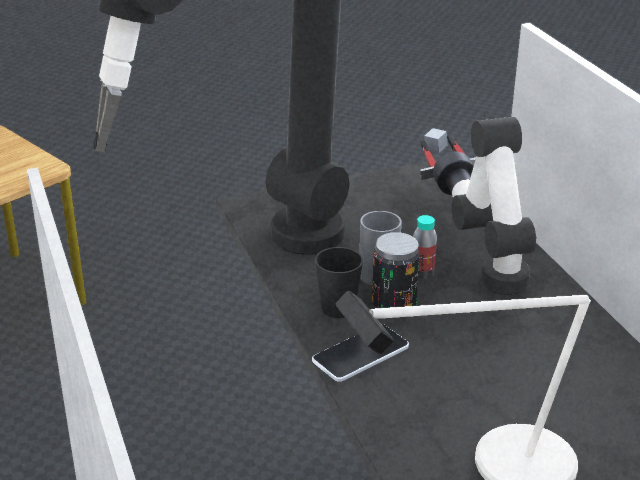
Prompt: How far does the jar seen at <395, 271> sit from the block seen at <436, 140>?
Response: 0.47 metres.

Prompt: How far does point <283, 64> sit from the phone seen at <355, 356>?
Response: 3.27 metres.

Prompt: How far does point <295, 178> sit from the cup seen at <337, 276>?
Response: 0.26 metres.

